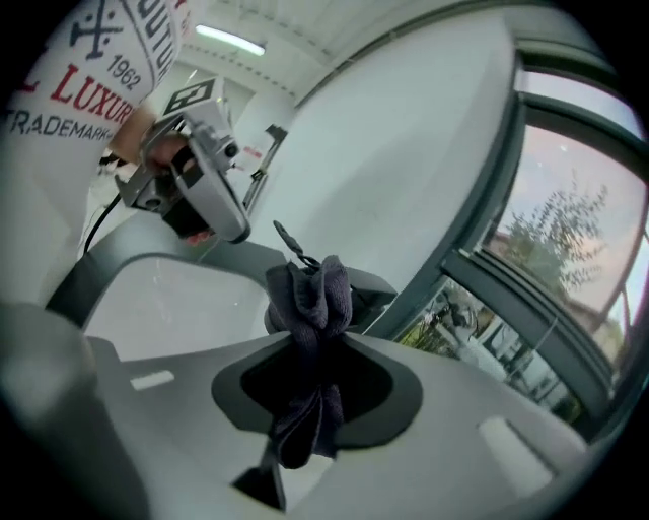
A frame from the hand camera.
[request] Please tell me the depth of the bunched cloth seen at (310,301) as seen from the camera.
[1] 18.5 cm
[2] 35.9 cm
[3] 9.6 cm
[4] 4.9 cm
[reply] [3]
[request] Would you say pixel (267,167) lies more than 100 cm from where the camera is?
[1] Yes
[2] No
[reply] [1]
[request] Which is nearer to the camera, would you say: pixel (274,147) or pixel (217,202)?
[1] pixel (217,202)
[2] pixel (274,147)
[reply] [1]
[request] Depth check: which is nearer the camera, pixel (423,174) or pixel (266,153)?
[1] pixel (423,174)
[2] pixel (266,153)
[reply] [1]
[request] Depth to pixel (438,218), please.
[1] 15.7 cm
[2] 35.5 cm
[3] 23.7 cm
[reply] [2]
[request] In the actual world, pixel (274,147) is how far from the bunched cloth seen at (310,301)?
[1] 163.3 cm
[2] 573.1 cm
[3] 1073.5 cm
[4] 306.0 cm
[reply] [4]
